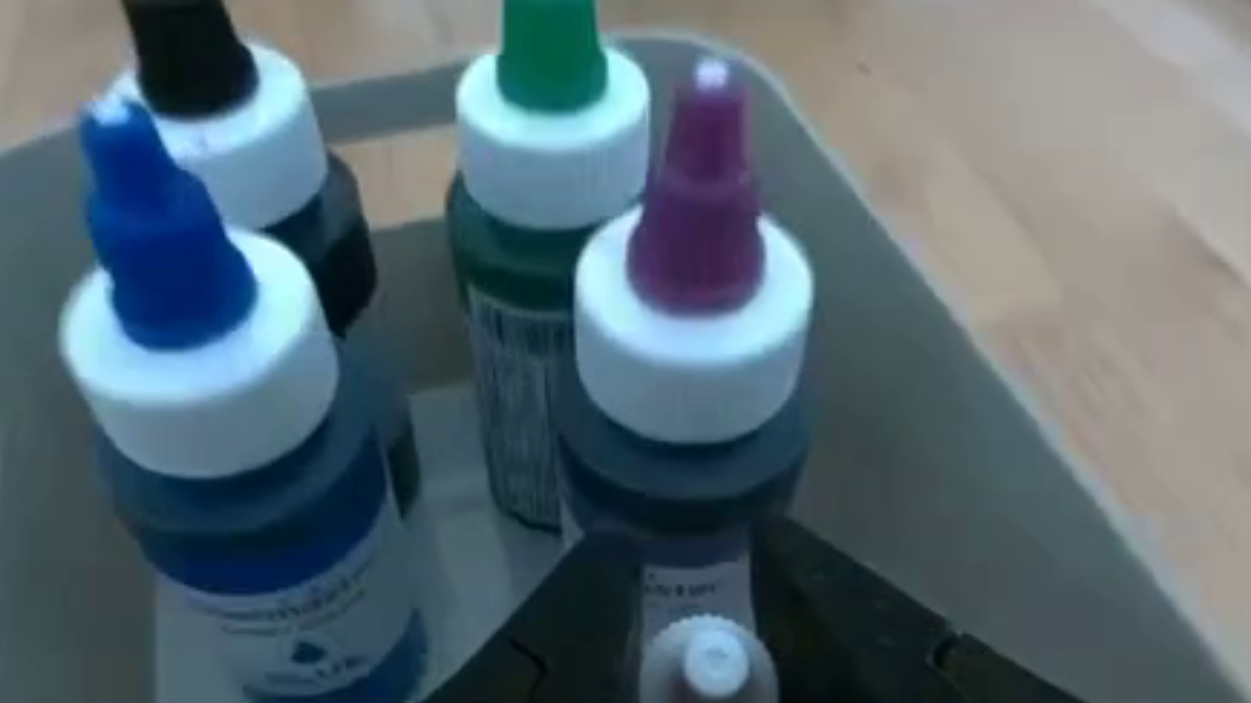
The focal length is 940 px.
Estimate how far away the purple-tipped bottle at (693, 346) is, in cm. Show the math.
Real size ≈ 2.6 cm
Edges: (574, 342), (801, 351)
Apparent size = √((801 − 574)² + (351 − 342)²) = 227 px
Distance = focal length × real size / apparent size = 940 × 2.6 / 227 = 10.8 cm
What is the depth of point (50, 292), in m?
0.148
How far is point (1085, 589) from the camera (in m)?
0.120
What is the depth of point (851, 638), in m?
0.075
